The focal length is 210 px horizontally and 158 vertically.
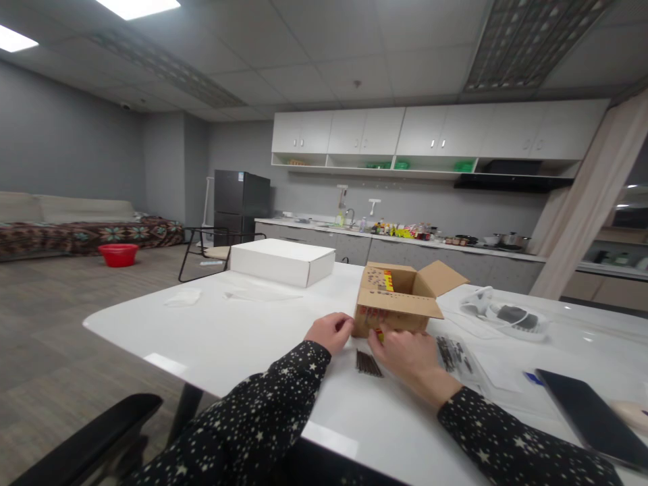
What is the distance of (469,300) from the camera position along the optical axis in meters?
0.655

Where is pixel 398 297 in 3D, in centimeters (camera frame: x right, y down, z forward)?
(14.5, 13.9, 39.4)

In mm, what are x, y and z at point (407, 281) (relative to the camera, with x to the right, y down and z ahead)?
(252, 153, 609)

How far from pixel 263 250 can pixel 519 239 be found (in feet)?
9.136

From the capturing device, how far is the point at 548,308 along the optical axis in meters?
0.656

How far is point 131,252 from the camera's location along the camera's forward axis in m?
2.865

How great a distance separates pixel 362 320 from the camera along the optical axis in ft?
1.445

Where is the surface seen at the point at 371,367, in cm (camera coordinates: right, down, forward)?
(8.8, 30.1, 37.3)

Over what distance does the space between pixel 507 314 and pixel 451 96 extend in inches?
100.18

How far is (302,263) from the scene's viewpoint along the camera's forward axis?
0.715m

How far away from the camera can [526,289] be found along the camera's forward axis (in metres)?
1.954

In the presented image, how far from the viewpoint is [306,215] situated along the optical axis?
3.256 metres

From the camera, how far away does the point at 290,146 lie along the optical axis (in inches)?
111.24

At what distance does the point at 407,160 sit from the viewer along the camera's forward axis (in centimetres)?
238.3
